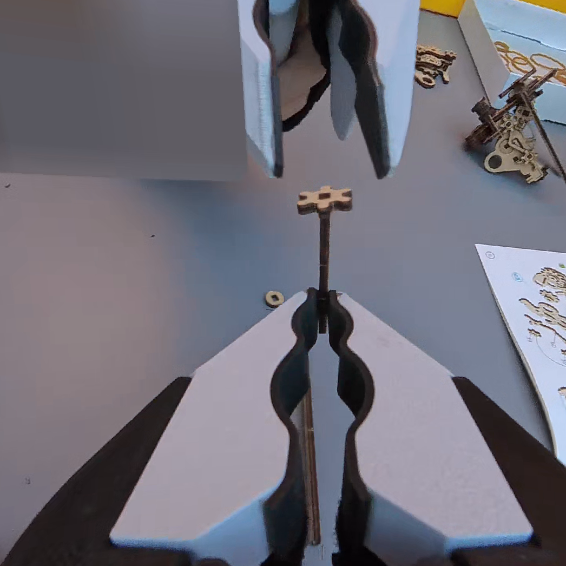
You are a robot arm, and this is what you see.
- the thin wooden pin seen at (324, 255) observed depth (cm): 13.1
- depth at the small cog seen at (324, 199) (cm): 13.1
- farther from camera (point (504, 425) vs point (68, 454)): point (68, 454)
